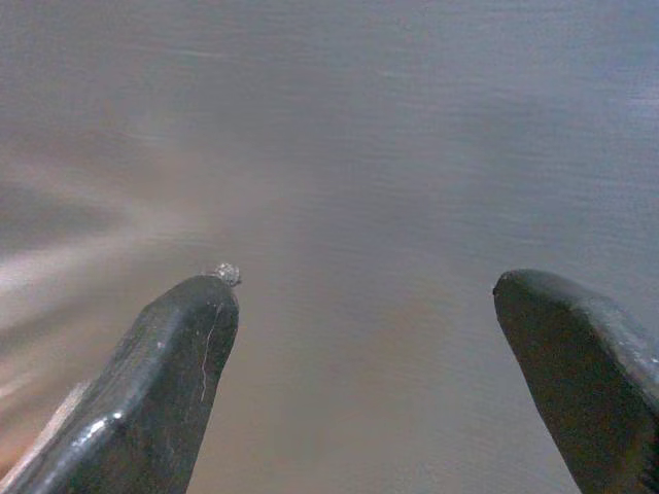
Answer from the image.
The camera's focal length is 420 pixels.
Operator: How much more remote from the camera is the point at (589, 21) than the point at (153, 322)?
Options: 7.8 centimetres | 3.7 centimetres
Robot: 3.7 centimetres
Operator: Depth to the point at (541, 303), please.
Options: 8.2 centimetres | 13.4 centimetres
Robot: 8.2 centimetres
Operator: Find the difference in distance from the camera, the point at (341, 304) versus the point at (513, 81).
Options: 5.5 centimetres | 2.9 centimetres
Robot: 2.9 centimetres
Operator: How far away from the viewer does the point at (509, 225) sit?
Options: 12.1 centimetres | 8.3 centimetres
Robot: 12.1 centimetres
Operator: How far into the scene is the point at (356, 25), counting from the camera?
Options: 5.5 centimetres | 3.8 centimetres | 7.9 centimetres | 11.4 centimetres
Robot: 11.4 centimetres
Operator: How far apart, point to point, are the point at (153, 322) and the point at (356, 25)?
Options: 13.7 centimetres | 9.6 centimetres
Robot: 9.6 centimetres
